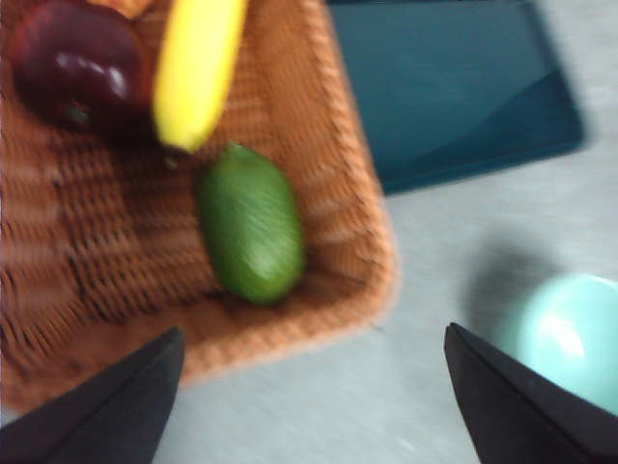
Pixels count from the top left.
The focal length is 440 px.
For the jaws to reach the red fruit, they need to travel 4.4 in left, 2.7 in up and 4.6 in forward.
For the jaws to reach the banana, they need to travel 2.5 in left, 3.2 in up and 6.1 in forward.
The sideways correction needed to align the end effector with the wicker basket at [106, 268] is 4.7 in left.
